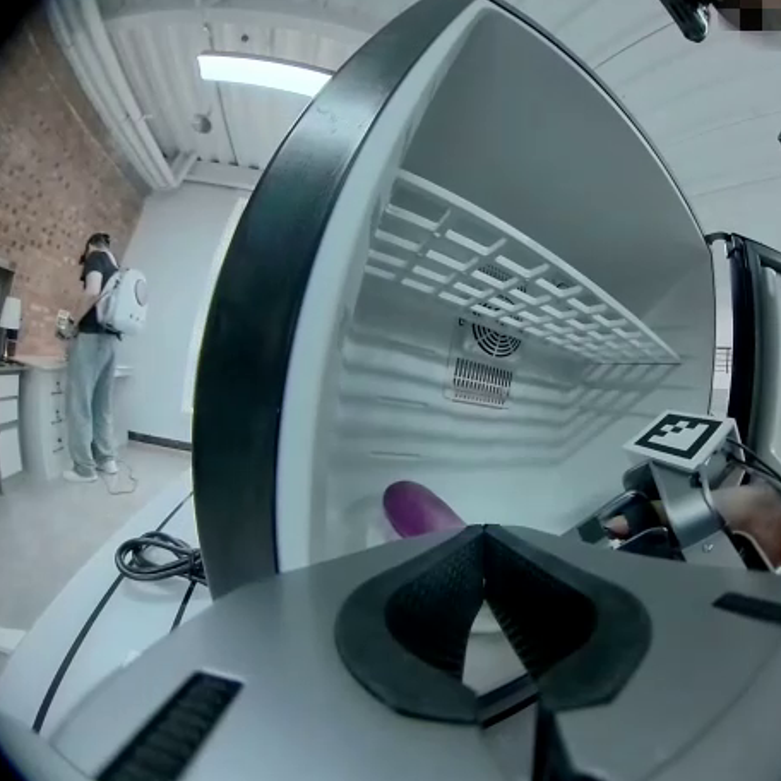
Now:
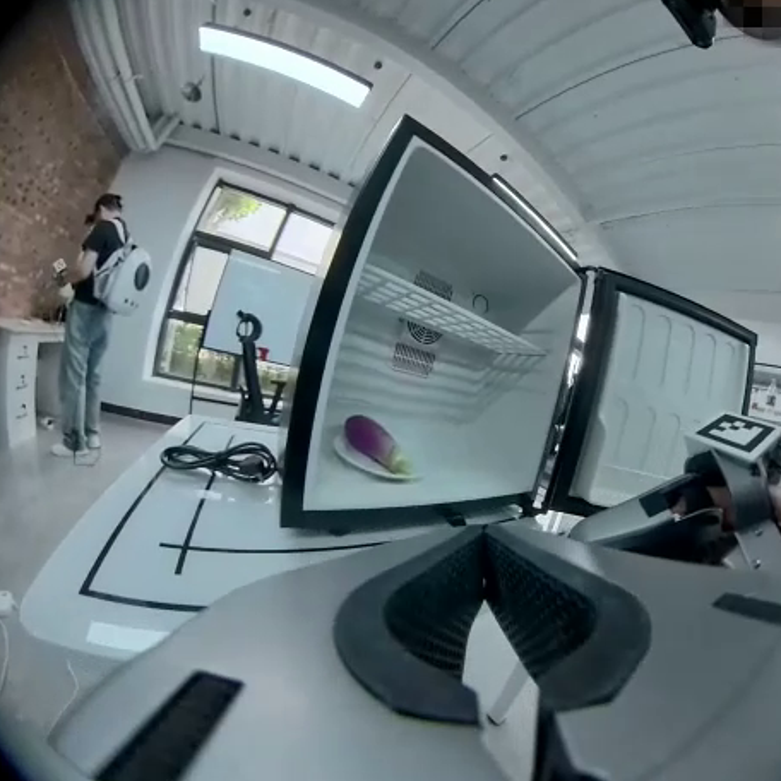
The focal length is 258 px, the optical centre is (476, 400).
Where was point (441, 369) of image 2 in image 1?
[520, 393]
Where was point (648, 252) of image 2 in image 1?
hidden
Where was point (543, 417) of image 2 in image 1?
hidden
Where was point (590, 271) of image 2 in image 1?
[718, 240]
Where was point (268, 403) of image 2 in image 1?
hidden
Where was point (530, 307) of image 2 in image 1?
[639, 295]
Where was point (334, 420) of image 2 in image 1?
[370, 486]
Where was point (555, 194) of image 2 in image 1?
hidden
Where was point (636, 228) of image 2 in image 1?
hidden
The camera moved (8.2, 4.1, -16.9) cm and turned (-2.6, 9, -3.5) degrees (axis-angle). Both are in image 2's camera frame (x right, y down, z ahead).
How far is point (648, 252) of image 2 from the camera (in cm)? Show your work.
Same point in image 1: hidden, so can't triangulate
Depth ~ 228.0 cm
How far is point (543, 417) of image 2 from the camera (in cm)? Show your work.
Same point in image 1: hidden, so can't triangulate
Depth ~ 47.3 cm
